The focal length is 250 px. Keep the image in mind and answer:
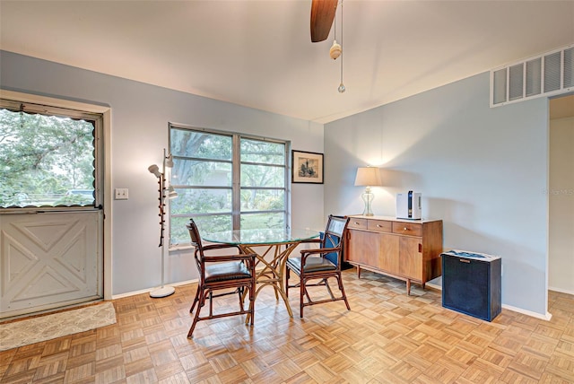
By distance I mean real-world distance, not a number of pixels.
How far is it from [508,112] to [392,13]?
1759 mm

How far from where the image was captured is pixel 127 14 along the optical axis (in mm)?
1900

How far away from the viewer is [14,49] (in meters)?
2.34

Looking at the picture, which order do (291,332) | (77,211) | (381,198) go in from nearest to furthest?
(291,332)
(77,211)
(381,198)

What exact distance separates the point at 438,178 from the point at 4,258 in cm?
470

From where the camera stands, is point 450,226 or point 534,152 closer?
point 534,152

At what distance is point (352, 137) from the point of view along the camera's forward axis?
168 inches

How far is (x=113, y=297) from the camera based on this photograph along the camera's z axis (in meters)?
2.83

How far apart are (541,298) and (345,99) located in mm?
3054

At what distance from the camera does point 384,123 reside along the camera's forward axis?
148 inches

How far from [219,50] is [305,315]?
105 inches

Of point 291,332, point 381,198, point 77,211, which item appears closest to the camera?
point 291,332

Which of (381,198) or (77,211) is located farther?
(381,198)

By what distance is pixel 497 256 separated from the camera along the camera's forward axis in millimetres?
2609

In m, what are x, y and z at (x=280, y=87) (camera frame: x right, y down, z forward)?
(-0.09, -1.32, 3.19)

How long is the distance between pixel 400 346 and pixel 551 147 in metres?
3.29

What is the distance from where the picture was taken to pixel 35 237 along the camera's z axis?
8.27ft

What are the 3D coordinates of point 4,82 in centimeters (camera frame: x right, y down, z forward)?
(-263, -101, 235)

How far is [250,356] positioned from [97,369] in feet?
3.41

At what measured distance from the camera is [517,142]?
2.56m

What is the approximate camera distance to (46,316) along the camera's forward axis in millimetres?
2447

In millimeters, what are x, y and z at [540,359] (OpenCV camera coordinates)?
(1832, 1210, 1824)

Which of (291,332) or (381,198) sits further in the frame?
(381,198)
